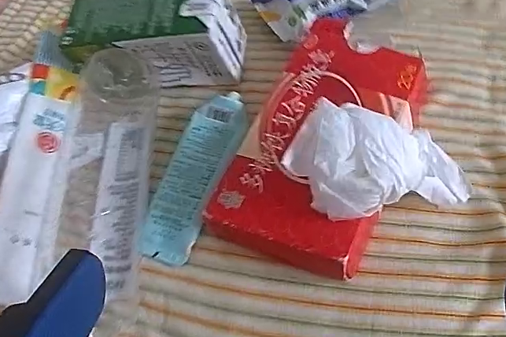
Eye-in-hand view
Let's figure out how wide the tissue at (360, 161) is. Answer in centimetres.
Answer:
about 4.4 cm
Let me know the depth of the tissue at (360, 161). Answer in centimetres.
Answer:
about 20.1 cm
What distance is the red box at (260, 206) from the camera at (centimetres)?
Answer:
about 22.7 cm
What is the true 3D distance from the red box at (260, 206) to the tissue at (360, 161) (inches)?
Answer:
about 2.2 in
